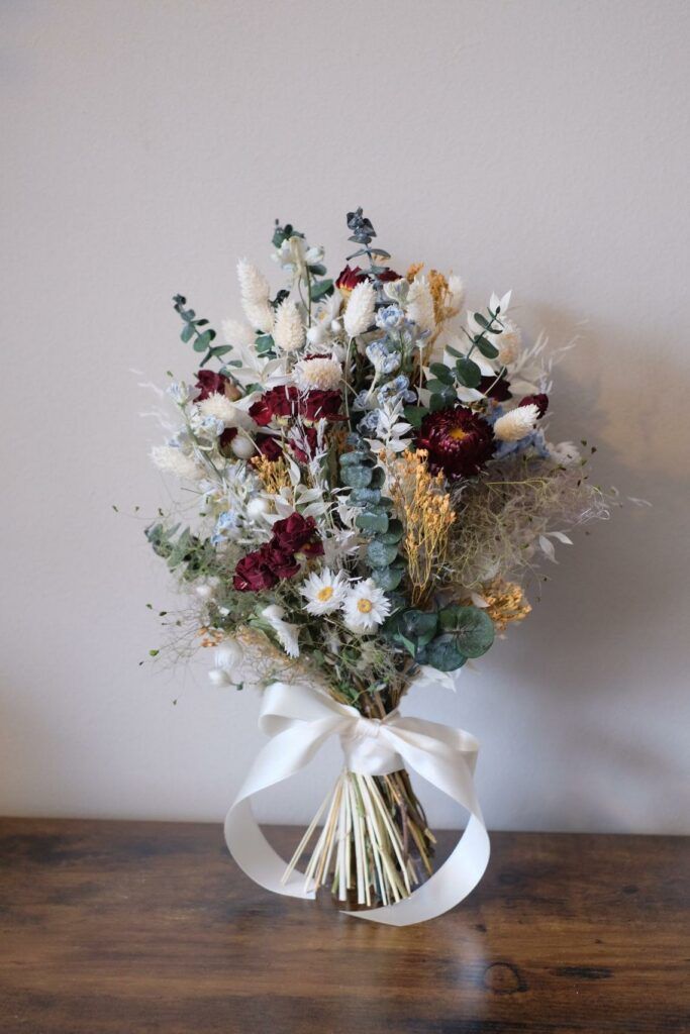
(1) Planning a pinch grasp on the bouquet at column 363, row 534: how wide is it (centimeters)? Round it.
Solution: That'd be about 27 cm.
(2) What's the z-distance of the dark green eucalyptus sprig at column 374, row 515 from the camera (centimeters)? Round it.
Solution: Close to 64 cm.
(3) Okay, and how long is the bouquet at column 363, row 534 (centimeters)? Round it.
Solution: Approximately 41 cm.
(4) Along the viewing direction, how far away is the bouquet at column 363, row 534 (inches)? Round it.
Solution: 26 in from the camera.
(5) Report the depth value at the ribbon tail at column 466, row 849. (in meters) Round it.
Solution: About 0.74 m from the camera.
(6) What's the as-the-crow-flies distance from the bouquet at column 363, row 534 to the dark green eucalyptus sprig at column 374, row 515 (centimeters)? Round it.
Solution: About 2 cm.
